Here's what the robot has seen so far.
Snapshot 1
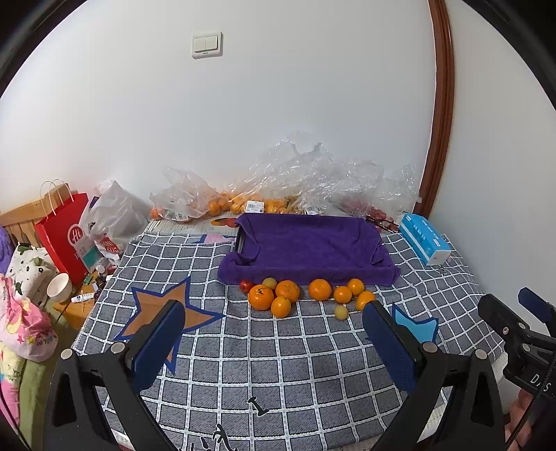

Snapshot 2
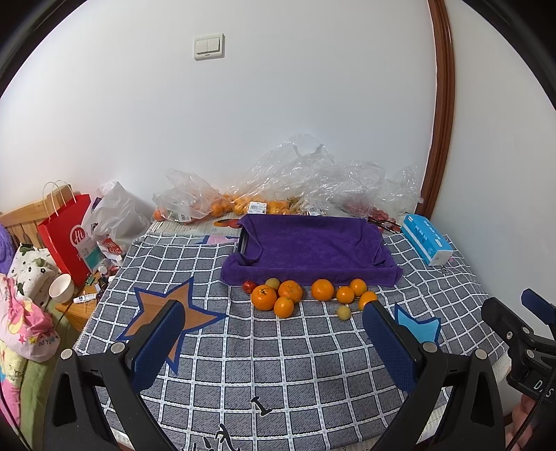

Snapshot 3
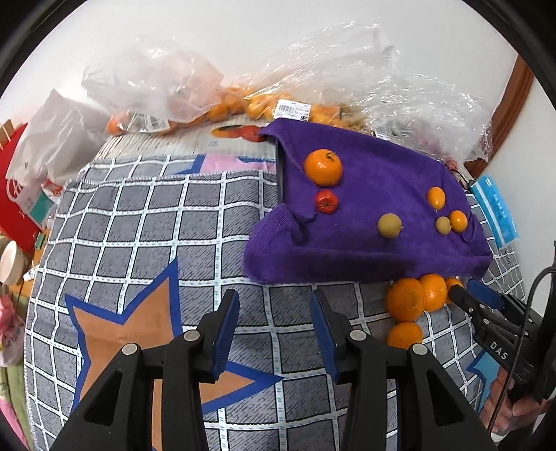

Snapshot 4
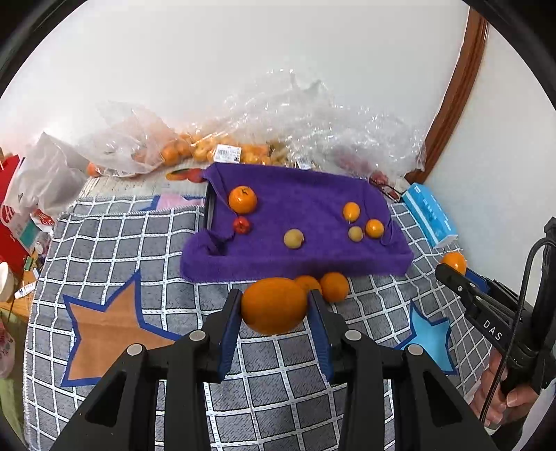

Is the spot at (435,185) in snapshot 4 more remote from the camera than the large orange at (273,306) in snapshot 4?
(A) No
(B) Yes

B

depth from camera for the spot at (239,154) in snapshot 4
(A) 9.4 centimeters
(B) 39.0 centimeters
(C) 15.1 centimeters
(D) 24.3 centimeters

B

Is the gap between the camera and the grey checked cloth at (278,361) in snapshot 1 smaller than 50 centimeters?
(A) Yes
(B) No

A

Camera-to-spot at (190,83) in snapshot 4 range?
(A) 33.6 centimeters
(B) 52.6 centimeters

A

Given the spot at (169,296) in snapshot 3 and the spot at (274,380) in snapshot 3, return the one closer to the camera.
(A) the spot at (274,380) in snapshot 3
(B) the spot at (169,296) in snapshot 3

A

